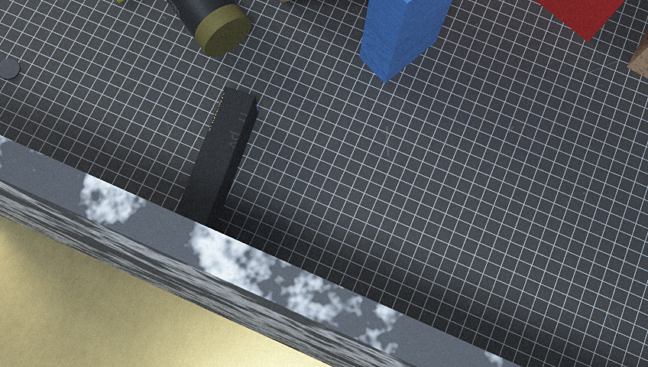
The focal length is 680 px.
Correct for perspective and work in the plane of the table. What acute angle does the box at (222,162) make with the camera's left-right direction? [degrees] 72
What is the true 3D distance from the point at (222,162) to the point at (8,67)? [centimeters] 22
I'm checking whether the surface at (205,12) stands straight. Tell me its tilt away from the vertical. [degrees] 73
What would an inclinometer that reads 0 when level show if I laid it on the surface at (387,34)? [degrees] 90
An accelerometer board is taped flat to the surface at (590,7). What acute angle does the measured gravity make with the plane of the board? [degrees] 0
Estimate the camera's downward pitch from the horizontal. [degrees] 75
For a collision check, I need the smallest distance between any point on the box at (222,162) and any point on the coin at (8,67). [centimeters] 18
